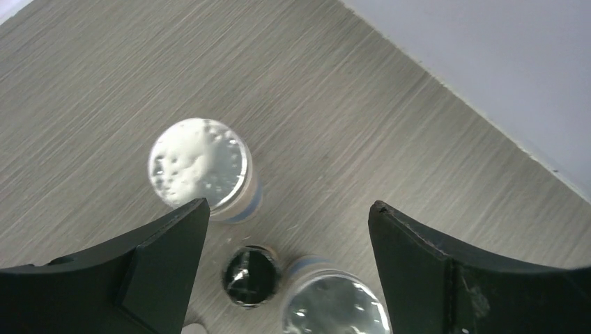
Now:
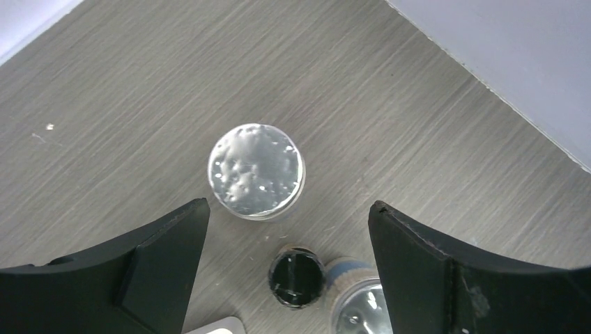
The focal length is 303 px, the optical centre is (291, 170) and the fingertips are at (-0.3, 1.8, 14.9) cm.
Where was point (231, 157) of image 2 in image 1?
[172, 153]
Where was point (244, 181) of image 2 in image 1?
[186, 177]
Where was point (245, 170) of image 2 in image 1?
[187, 165]
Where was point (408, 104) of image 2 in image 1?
[366, 100]
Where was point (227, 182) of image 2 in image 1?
[169, 179]
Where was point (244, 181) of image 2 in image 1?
[187, 177]
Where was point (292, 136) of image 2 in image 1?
[251, 134]
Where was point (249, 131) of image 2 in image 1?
[190, 126]
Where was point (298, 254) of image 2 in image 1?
[251, 251]
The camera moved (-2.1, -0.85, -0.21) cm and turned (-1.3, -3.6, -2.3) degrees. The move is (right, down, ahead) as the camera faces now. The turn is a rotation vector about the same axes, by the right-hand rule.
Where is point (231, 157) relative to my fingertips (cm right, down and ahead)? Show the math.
In image 1: (172, 153)
Lens distortion: small
With the camera's turn undone = (172, 153) rotated by (1.3, 3.6, 2.3) degrees = (194, 142)
Shift in x = 194 − 231 = -37 px
Pixels from centre = 194 − 291 = -97 px
Depth = (focal length × move right − pixels from centre × move ahead) ÷ shift = (303 × (-2.1) − (-97) × (-0.21)) ÷ (-37) = (-636.3 − 20.37) ÷ (-37) = -656.67 ÷ (-37) = 17.7 cm
Right of the camera = (x − centre x) × depth ÷ focal length = (231 − 291) × 17.7 ÷ 303 = -3.5 cm
Down from the camera = (y − centre y) × depth ÷ focal length = (157 − 170) × 17.7 ÷ 303 = -0.8 cm
Offset = (right, down, depth) − fingertips = (-3.5, -0.8, 17.7) − (-0.3, 1.8, 14.9) = (-3.2, -2.6, 2.8) cm
Would closing now pinch that exact spot? no
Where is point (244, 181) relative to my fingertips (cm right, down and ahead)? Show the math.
In image 1: (186, 177)
Lens distortion: small
With the camera's turn undone = (186, 177) rotated by (1.3, 3.6, 2.3) degrees = (207, 166)
Shift in x = 207 − 244 = -37 px
Pixels from centre = 207 − 291 = -84 px
Depth = (focal length × move right − pixels from centre × move ahead) ÷ shift = (303 × (-2.1) − (-84) × (-0.21)) ÷ (-37) = (-636.3 − 17.64) ÷ (-37) = -653.94 ÷ (-37) = 17.7 cm
Right of the camera = (x − centre x) × depth ÷ focal length = (244 − 291) × 17.7 ÷ 303 = -2.7 cm
Down from the camera = (y − centre y) × depth ÷ focal length = (181 − 170) × 17.7 ÷ 303 = 0.6 cm
Offset = (right, down, depth) − fingertips = (-2.7, 0.6, 17.7) − (-0.3, 1.8, 14.9) = (-2.4, -1.2, 2.8) cm
Would closing now pinch that exact spot? no
